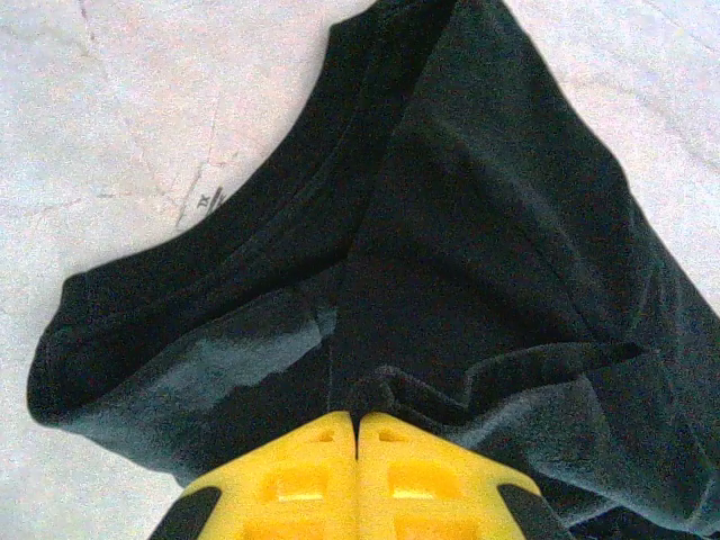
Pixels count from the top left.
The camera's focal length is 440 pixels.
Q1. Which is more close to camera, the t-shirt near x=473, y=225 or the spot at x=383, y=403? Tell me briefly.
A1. The spot at x=383, y=403.

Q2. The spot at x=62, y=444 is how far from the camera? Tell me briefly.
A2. Roughly 7.1 inches from the viewpoint.

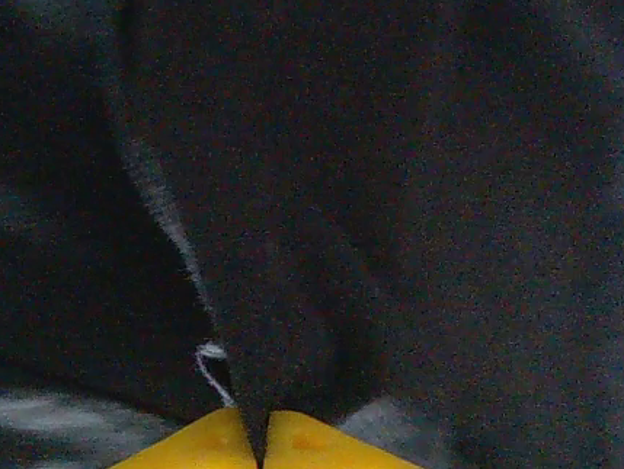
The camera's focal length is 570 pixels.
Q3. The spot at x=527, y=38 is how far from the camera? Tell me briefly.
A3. Roughly 4.6 inches from the viewpoint.

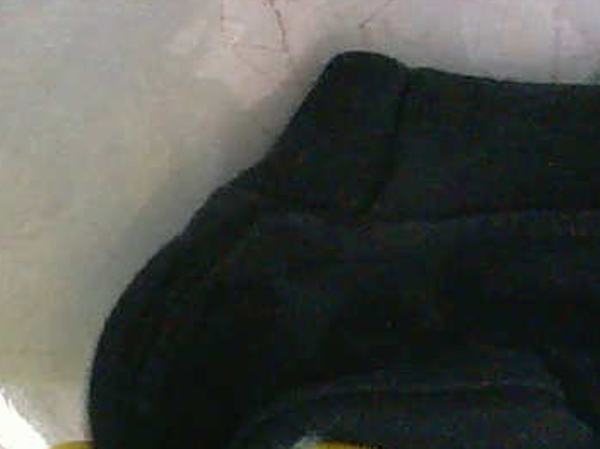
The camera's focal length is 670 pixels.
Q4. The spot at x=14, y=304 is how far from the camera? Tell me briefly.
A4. Roughly 3.6 inches from the viewpoint.

